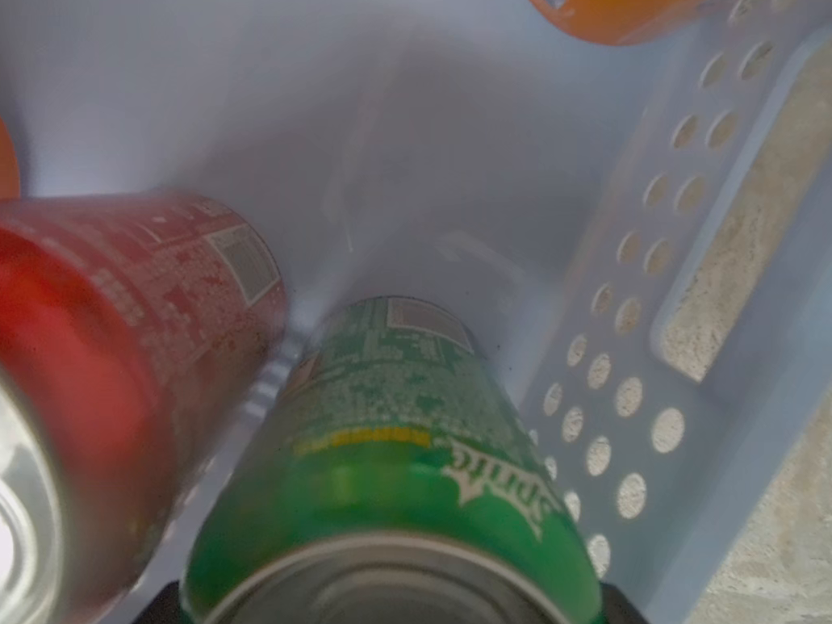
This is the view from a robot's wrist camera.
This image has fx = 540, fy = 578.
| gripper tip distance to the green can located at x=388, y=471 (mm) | 37 |
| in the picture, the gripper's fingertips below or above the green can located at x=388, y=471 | below |
